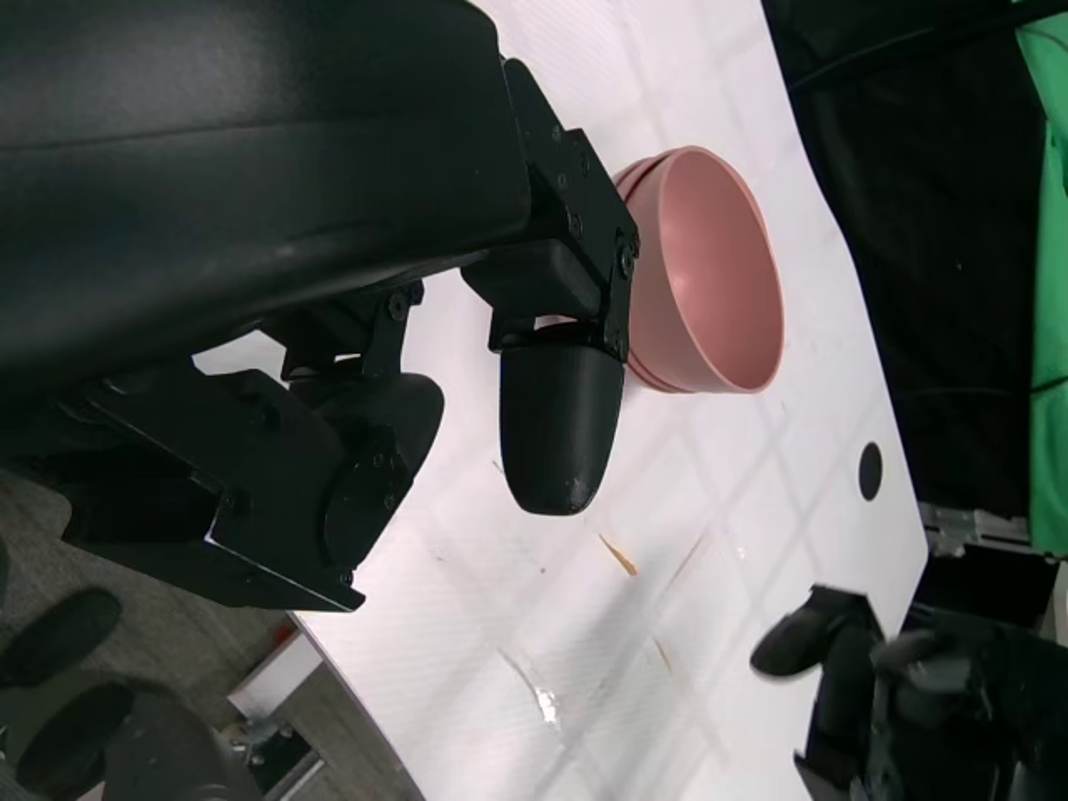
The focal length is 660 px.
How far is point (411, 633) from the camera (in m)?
0.298
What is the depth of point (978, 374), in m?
0.912
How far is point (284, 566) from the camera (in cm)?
8.8
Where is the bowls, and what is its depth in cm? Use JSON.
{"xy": [710, 269], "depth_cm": 37.6}
